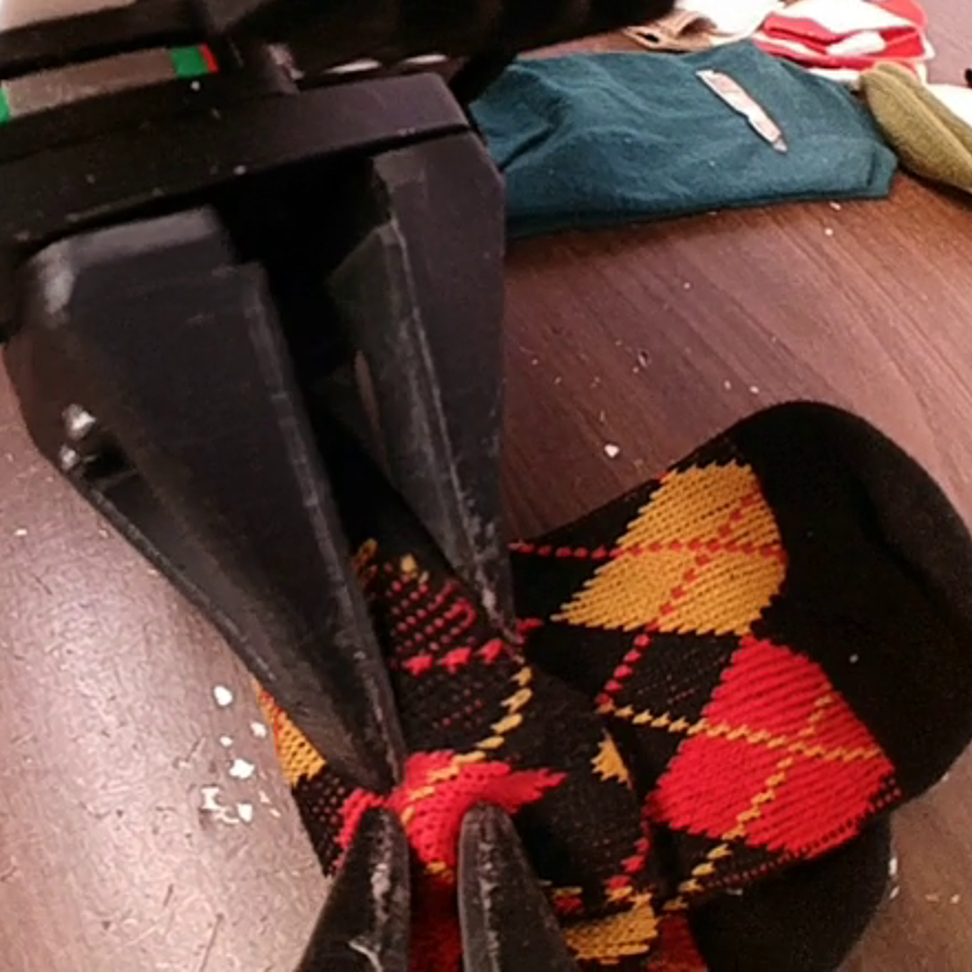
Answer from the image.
- After a 41 cm push forward along its pointing axis, is the end effector still shy of the dark teal sock seen at <681, 133>?
- No.
- For pointing straight at the dark teal sock seen at <681, 133>, is the needed shift up or down in the camera frame? Tell me briefly.
- Head up to aim at the dark teal sock seen at <681, 133>.
- Which direction and how far sideways to align the fingertips with the dark teal sock seen at <681, 133>? Measure in centimeters. Tell me briefly.
- 7.8 cm right, more or less.
